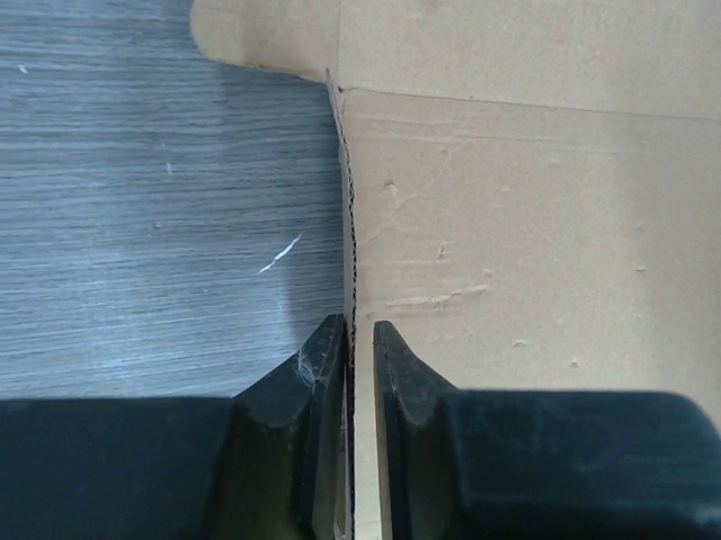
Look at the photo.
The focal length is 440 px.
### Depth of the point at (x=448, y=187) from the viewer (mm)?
Roughly 199 millimetres.

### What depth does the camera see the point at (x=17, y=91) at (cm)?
The camera is 15.4 centimetres from the point at (x=17, y=91).

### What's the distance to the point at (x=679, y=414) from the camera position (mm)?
34 millimetres.

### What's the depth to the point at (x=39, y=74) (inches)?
It's 6.0 inches away.

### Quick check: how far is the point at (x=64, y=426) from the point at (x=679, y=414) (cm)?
Just about 4.8 centimetres.

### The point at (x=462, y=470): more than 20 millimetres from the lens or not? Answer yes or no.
Yes.

